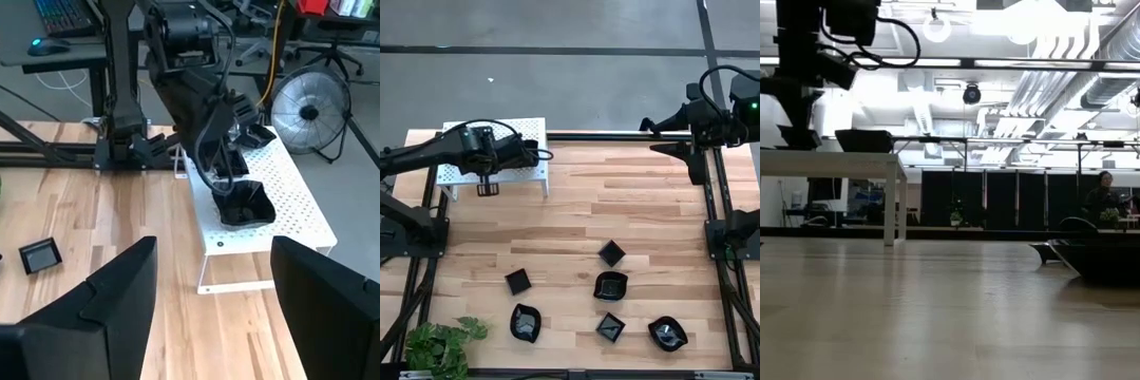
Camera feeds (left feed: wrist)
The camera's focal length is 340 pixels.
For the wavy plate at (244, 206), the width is 8 cm.
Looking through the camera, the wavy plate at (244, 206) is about 57 cm away.
